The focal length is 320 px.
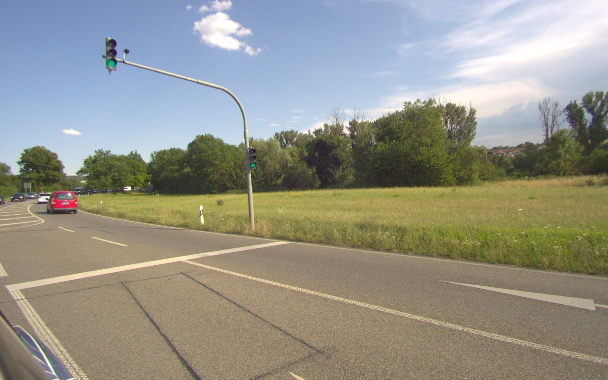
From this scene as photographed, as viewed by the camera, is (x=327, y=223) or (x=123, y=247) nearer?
(x=123, y=247)

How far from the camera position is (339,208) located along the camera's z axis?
52.2 ft

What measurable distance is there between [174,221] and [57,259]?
921cm

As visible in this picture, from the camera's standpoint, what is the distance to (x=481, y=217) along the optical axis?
10.6 meters

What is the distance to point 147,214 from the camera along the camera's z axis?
66.4 ft

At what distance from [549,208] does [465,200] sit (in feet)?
12.2

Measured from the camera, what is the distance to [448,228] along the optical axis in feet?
29.4

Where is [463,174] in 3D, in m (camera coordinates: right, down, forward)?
(23.62, -2.17, 48.55)

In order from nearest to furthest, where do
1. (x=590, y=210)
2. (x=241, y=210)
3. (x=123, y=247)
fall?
(x=123, y=247) → (x=590, y=210) → (x=241, y=210)

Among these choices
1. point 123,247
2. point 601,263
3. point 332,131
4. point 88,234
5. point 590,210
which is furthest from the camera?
point 332,131

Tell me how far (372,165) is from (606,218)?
43862 millimetres

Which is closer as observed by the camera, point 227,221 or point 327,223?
point 327,223

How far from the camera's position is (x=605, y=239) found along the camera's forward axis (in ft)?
22.9

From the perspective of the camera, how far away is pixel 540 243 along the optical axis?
6992 mm

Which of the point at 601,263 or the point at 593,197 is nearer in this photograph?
the point at 601,263

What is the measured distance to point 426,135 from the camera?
50586 millimetres

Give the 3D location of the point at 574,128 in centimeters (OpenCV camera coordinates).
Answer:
(5450, -1202, 6628)

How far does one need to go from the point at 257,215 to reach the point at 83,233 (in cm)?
719

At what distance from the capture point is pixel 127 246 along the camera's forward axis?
31.0 feet

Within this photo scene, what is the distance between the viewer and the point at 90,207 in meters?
31.8

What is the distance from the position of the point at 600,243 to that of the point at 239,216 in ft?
41.6

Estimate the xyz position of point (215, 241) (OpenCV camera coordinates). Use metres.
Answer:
(-2.88, 1.63, 10.45)

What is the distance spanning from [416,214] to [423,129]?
3937 centimetres
